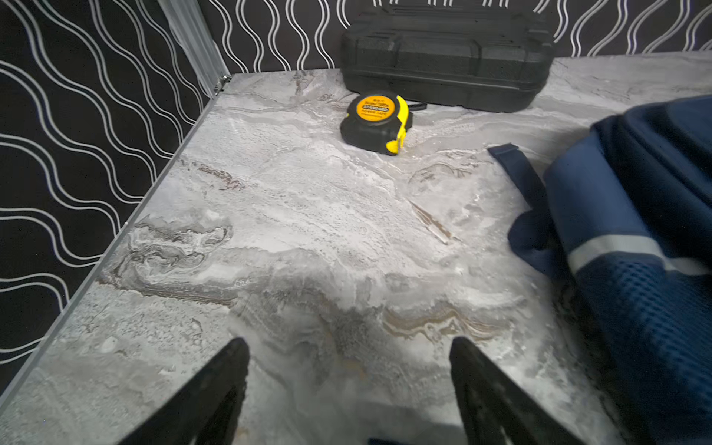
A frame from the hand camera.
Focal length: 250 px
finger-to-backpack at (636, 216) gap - 20.2 cm.
